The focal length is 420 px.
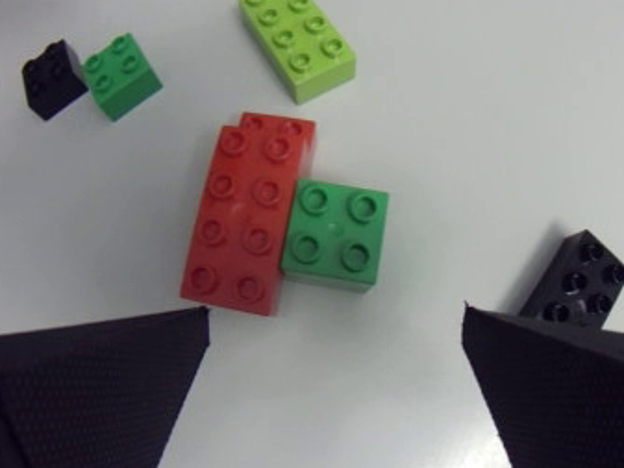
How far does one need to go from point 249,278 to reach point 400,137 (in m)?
0.097

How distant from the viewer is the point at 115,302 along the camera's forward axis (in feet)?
0.570

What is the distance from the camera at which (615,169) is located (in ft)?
0.577

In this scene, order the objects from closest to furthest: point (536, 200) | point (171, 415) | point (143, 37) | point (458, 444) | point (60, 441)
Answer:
point (60, 441) < point (171, 415) < point (458, 444) < point (536, 200) < point (143, 37)

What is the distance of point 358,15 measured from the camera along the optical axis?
0.200 metres

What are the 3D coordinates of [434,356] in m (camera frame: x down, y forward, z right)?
(0.051, 0.163, 0.049)

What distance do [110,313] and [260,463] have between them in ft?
0.301

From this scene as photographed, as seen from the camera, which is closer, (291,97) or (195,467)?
(195,467)

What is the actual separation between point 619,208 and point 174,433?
0.236 metres

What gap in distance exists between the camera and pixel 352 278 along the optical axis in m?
0.134

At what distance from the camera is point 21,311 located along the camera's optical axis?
0.572 feet

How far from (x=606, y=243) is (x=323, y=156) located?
144 millimetres

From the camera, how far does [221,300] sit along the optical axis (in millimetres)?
135

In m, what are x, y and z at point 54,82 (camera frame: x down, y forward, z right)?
(-0.076, 0.180, -0.136)

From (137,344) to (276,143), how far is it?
88 millimetres

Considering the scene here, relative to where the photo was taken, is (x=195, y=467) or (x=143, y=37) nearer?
(x=195, y=467)

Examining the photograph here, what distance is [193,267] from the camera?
135 mm

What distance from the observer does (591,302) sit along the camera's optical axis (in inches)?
5.64

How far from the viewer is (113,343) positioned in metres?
0.068

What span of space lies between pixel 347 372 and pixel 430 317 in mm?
41

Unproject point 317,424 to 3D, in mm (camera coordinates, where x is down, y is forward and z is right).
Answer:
(78, 160, 1)

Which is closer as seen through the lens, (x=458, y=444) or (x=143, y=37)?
(x=458, y=444)

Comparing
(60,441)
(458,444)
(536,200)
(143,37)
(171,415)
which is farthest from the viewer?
(143,37)
